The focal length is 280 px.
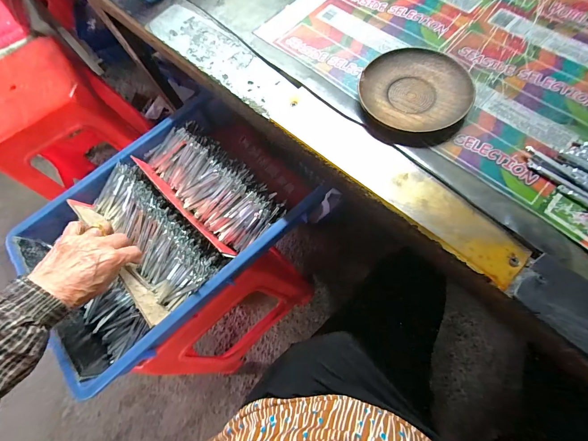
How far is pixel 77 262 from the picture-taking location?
0.310m

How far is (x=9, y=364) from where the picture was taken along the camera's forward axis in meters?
0.252

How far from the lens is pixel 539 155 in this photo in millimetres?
268

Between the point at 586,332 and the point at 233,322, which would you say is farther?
the point at 233,322

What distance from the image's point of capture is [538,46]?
31.8 cm

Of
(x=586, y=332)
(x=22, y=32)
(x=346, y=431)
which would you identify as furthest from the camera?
(x=22, y=32)

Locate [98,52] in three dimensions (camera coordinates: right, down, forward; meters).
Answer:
(-0.948, -0.815, 1.348)

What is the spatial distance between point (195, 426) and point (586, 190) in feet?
3.260

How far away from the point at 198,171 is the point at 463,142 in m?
0.363

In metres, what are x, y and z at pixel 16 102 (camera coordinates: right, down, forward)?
(-0.652, -0.278, 0.653)

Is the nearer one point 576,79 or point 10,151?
point 576,79

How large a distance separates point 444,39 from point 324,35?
147 mm

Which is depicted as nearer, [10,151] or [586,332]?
[586,332]

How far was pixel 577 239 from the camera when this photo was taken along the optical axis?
9.31 inches

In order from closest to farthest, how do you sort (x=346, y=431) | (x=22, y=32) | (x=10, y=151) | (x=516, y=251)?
(x=516, y=251), (x=346, y=431), (x=10, y=151), (x=22, y=32)

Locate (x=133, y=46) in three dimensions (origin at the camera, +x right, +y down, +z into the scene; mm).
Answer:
(-369, -400, 638)

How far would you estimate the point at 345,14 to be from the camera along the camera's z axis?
0.373 meters

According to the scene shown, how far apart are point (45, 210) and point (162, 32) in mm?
326

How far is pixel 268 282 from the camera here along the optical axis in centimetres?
52.0

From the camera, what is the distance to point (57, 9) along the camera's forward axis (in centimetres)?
127.0

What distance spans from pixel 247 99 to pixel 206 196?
0.156 metres

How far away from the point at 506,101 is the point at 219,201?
1.207 feet

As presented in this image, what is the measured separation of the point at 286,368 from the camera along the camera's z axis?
1.230ft
